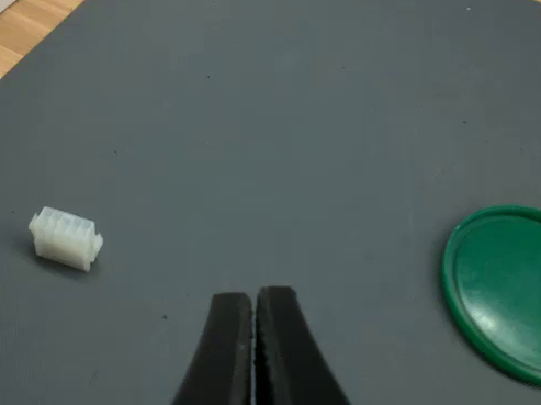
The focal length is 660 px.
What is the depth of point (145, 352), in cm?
27.0
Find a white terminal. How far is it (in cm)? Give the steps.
Pixel: (66, 239)
Endpoints: (29, 226), (99, 250)
Span in the image = √((99 - 29)² + (250 - 226)²) = 74 px
True span ≈ 3.0 cm
Distance = focal length × true span / span in the image = 660 × 3.0 / 74 = 26.8 cm
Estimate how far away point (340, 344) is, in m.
0.282
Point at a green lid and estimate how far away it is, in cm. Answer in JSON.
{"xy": [513, 294], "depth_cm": 30.3}
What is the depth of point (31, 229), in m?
0.280
